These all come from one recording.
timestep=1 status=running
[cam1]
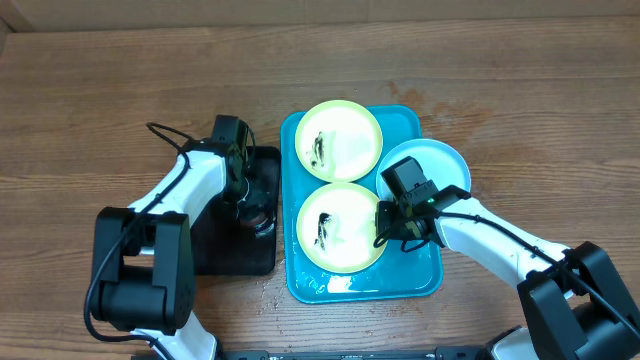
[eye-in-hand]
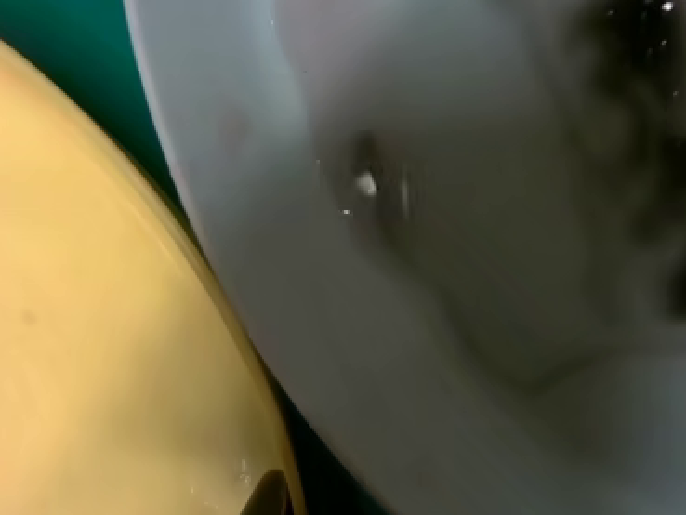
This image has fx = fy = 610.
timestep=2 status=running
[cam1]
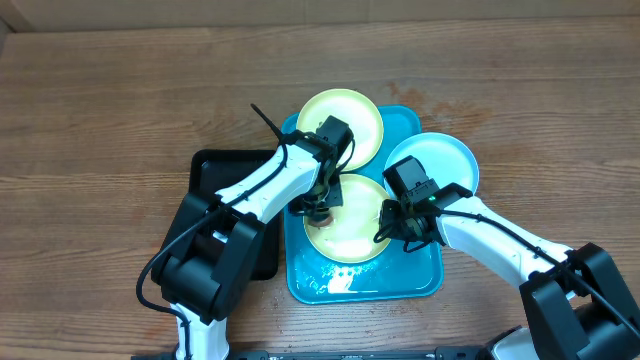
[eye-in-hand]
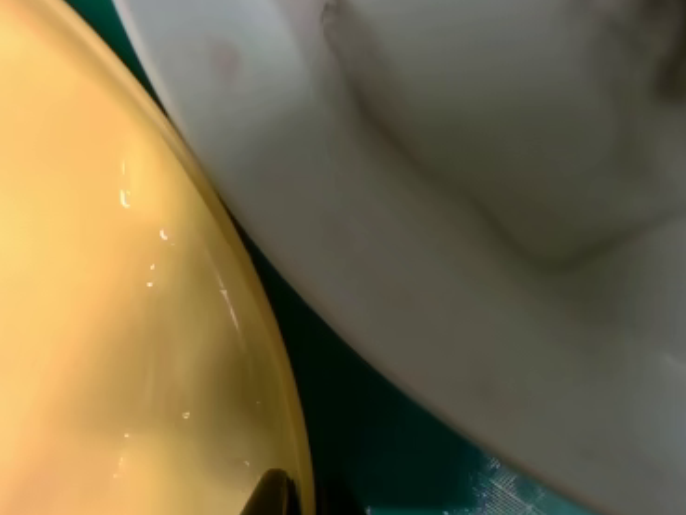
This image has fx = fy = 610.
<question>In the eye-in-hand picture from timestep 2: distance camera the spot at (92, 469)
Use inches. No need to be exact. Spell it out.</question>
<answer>four inches</answer>
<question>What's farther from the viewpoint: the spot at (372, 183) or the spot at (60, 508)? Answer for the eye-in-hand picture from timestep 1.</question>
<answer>the spot at (60, 508)</answer>
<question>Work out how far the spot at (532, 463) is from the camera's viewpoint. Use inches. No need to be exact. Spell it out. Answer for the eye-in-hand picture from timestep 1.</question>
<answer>three inches</answer>
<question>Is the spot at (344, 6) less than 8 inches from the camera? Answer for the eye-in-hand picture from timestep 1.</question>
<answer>yes</answer>
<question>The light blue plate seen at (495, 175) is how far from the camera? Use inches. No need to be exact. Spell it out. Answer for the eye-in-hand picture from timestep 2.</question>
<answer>three inches</answer>
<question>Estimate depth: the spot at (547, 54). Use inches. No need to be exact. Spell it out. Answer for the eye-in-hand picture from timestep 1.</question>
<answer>three inches</answer>
